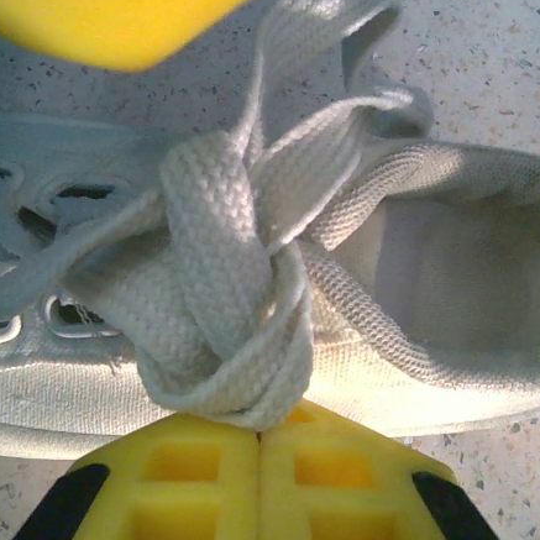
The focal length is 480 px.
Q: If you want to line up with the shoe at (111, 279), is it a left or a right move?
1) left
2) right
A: 1
